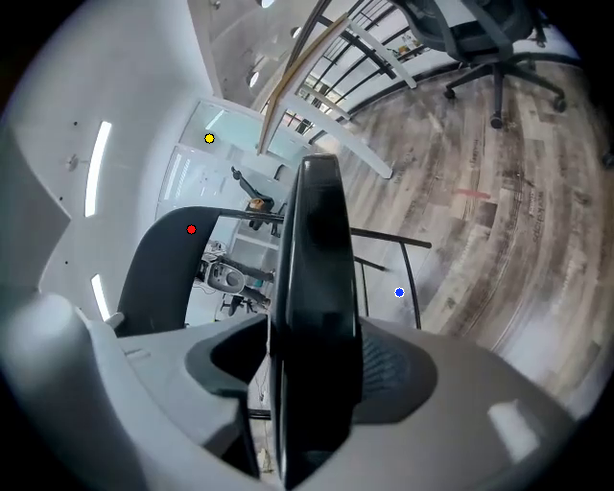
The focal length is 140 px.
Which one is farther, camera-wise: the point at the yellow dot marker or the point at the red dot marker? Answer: The point at the yellow dot marker.
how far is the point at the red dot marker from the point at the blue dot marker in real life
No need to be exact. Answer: 79cm.
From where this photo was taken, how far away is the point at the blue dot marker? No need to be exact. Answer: 58cm.
